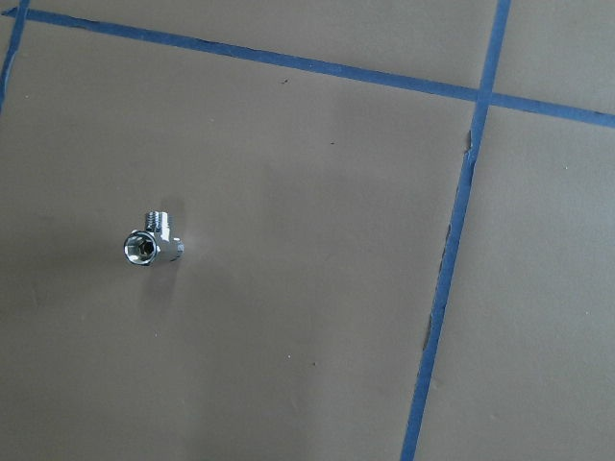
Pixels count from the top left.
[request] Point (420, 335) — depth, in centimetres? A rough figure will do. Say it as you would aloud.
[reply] thirty-five centimetres
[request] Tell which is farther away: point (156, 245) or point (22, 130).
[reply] point (22, 130)
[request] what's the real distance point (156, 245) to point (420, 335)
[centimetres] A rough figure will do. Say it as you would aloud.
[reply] twenty-one centimetres
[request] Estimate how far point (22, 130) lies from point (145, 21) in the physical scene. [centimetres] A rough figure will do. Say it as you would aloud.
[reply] fourteen centimetres
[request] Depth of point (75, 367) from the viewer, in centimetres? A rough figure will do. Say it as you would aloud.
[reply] thirty-seven centimetres
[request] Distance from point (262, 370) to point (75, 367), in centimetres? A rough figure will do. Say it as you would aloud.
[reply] sixteen centimetres
